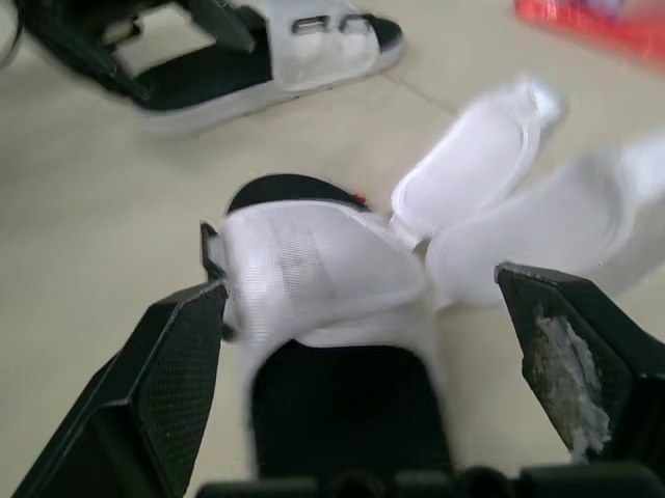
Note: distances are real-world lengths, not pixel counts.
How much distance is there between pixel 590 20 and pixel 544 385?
1.446 feet

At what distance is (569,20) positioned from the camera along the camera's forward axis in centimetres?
39.2

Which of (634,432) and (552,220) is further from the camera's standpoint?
(552,220)

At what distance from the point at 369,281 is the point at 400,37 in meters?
0.30

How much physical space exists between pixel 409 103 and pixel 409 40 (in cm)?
10.5

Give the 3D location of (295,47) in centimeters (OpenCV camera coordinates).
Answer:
(-3.2, -16.3, 32.0)

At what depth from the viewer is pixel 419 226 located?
0.648 ft

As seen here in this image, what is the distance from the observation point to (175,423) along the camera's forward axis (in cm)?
6.9

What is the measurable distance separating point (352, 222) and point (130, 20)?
0.18 meters

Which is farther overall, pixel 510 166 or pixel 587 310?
pixel 510 166

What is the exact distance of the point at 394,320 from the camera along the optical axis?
0.15m

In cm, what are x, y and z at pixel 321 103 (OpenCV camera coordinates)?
(-1.1, -12.3, 33.4)

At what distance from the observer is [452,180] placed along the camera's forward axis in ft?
0.65

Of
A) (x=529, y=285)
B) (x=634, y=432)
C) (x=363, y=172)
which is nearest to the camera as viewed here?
(x=634, y=432)

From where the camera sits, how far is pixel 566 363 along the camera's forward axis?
7.2cm

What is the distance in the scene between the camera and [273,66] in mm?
322

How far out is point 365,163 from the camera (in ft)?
0.94

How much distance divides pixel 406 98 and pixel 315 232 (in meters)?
0.21

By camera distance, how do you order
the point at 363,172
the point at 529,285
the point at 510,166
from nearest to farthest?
1. the point at 529,285
2. the point at 510,166
3. the point at 363,172

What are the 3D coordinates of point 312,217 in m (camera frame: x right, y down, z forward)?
(-0.010, -0.015, 0.179)

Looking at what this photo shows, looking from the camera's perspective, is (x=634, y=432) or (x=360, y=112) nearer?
(x=634, y=432)

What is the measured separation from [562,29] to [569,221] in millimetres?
358

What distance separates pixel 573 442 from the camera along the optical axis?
0.233 feet
